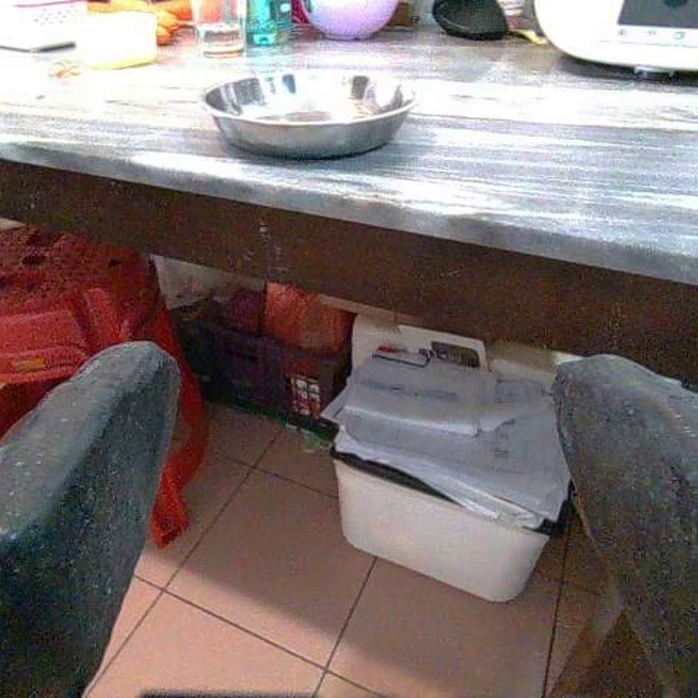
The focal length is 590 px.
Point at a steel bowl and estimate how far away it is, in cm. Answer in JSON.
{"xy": [307, 111], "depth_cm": 46.1}
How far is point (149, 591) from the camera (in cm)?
92.2
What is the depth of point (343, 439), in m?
0.83
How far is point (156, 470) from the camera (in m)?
0.09
